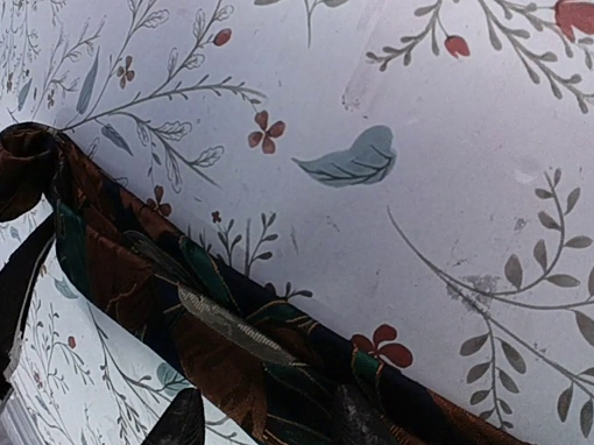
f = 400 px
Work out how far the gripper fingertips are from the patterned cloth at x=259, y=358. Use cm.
1.4cm
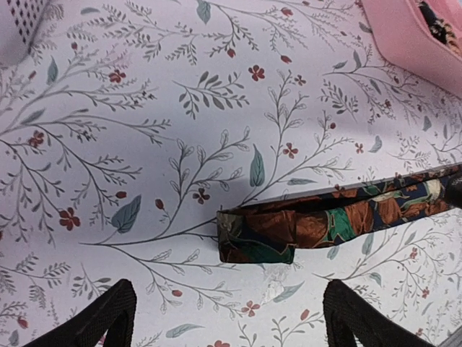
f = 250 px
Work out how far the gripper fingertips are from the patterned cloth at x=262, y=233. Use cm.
6.9cm
